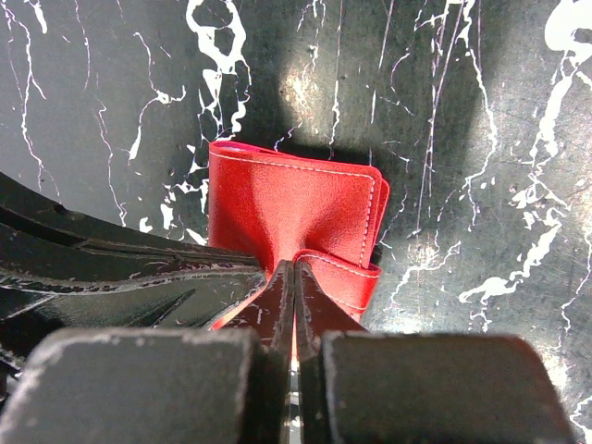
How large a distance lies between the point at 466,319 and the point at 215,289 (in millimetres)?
114

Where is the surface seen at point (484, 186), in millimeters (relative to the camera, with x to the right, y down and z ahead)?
(72, -15, 140)

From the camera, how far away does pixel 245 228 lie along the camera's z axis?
163mm

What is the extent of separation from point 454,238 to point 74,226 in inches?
5.61

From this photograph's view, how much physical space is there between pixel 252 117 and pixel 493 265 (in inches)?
4.74

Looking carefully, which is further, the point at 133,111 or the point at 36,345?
the point at 133,111

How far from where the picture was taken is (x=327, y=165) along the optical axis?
14.0cm

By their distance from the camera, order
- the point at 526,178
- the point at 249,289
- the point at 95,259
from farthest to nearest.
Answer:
1. the point at 249,289
2. the point at 526,178
3. the point at 95,259

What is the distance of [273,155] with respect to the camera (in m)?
0.15

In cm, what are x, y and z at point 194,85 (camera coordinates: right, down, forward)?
(-4.6, -6.2, 15.8)

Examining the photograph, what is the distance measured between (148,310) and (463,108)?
0.447 feet

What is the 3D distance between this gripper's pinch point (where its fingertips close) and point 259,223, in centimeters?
2.8

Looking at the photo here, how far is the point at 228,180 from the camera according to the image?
0.15 meters

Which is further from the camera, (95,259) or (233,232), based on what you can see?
(233,232)

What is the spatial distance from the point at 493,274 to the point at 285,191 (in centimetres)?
9.5

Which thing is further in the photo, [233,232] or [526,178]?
[233,232]

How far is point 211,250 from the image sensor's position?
0.15 metres

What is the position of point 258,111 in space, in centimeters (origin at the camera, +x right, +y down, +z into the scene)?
(-1.8, -4.9, 15.4)

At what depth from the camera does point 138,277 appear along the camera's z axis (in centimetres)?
11.6

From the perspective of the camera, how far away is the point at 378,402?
0.100ft

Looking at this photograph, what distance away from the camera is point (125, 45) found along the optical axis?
160 mm

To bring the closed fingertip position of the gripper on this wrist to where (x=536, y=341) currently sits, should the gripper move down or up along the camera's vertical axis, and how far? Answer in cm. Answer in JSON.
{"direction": "down", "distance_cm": 3.2}

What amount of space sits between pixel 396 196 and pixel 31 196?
0.429 ft

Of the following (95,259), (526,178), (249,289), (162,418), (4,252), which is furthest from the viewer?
(249,289)

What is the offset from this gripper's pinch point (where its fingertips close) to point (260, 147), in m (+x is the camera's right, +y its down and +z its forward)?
(-0.016, -0.054, 0.012)

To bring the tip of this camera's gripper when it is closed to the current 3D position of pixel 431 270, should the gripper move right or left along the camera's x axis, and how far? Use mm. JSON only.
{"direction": "right", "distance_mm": 60}

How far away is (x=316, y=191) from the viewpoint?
0.476 feet
